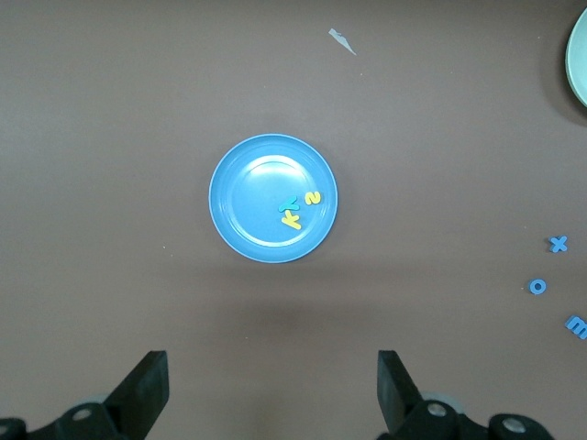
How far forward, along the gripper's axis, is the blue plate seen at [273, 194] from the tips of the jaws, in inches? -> 15.9
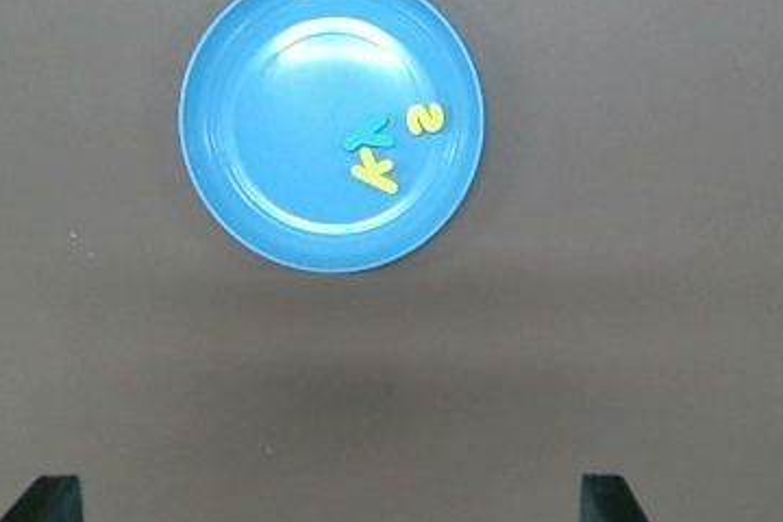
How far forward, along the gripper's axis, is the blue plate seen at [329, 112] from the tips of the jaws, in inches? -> 15.9
